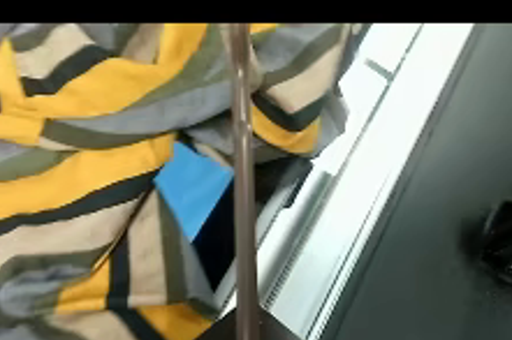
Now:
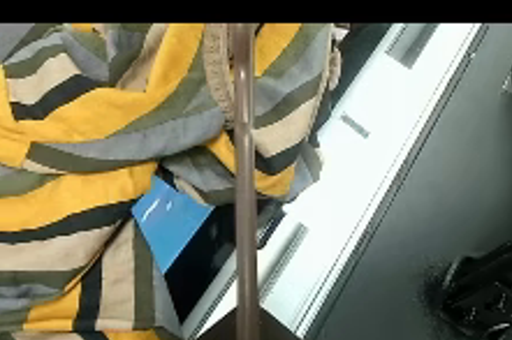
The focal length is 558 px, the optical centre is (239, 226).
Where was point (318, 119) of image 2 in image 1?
[342, 67]
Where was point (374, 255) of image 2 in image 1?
[408, 208]
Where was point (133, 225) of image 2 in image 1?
[156, 196]
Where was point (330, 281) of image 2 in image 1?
[362, 237]
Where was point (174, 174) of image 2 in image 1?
[198, 140]
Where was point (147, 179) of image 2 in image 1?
[169, 148]
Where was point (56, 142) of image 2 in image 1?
[71, 118]
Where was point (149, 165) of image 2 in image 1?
[169, 135]
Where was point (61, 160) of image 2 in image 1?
[77, 137]
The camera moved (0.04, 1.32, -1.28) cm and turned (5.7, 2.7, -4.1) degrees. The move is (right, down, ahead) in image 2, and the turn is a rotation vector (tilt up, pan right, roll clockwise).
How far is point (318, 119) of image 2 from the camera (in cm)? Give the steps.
Match in image 1: (342, 67)
Lens distortion: small
Corrected for the turn = (342, 67) rotated by (-5.7, -2.7, 4.1) degrees = (322, 133)
Disparity in y = 133 - 119 = 14 px
Pixels from centre = 133 - 226 = -93 px
Depth = (focal length × move down - pixels from centre × move ahead) / disparity = (558 × 1.32 - (-93) × (-1.28)) / 14 = (736.56 - 119.04) / 14 = 617.52 / 14 = 44.1 cm
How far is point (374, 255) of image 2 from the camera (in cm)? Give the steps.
Match in image 1: (408, 208)
Lens distortion: small
Corrected for the turn = (408, 208) rotated by (-5.7, -2.7, 4.1) degrees = (379, 274)
Disparity in y = 274 - 255 = 19 px
Pixels from centre = 274 - 226 = 48 px
Depth = (focal length × move down - pixels from centre × move ahead) / disparity = (558 × 1.32 - 48 × (-1.28)) / 19 = (736.56 - (-61.44)) / 19 = 798 / 19 = 42.0 cm
